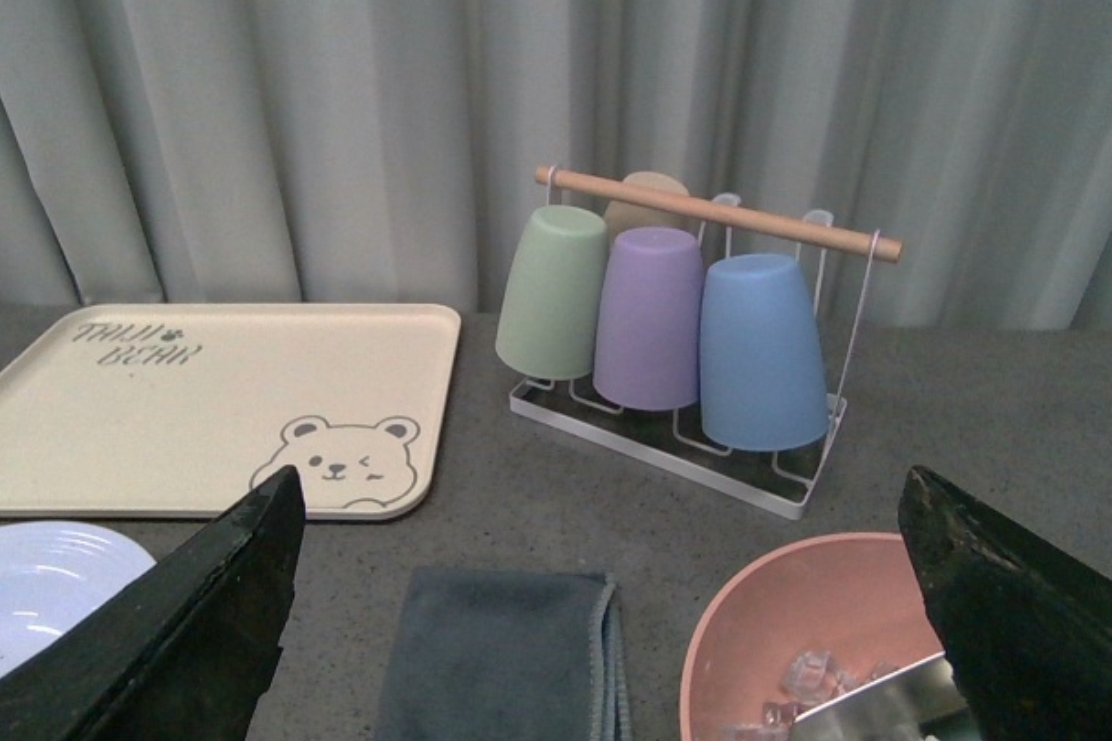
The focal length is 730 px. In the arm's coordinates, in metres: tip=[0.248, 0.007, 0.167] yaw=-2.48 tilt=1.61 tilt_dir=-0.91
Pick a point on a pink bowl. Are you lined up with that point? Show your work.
Pink bowl: pixel (801, 624)
Going straight down, the gripper lands: below the picture
Gap right in the picture ~ 0.114 m
Gap up in the picture ~ 0.158 m
Picture right, in the arm's axes = (cos(yaw), sin(yaw)) = (cos(-2.48), sin(-2.48)) = (-0.789, -0.614)
Picture up, in the arm's axes = (-sin(yaw), cos(yaw)) = (0.614, -0.789)
Move = gap right * picture right + gap up * picture up = 0.114 * (-0.789, -0.614) + 0.158 * (0.614, -0.789) = (0.007, -0.195) m
Target = tip + move = (0.248, 0.007) + (0.007, -0.195) = (0.255, -0.188) m
Distance to move = sqrt(0.007**2 + (-0.195)**2) = 0.195 m
Lined up (within 0.02 m)? 0.195 >= 0.02, so no
